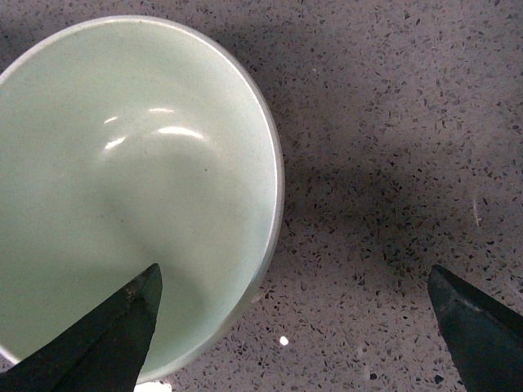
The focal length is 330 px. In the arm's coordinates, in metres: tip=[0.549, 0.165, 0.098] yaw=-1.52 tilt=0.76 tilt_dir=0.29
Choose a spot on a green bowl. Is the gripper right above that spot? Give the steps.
Green bowl: pixel (140, 153)
Where the gripper would land: (304, 271)
Offset right in the image: about -0.083 m
Offset up in the image: about 0.059 m
Image right, in the arm's axes = (cos(yaw), sin(yaw)) = (cos(-1.52), sin(-1.52)) = (0.051, -0.999)
Image up, in the arm's axes = (-sin(yaw), cos(yaw)) = (0.999, 0.051)
Move = offset right * image right + offset up * image up = -0.083 * (0.051, -0.999) + 0.059 * (0.999, 0.051) = (0.055, 0.086) m
New position = tip + move = (0.549, 0.165) + (0.055, 0.086) = (0.604, 0.251) m
Distance to move = sqrt(0.055^2 + 0.086^2) = 0.102 m
Lined up (within 0.02 m)? 0.102 >= 0.02, so no
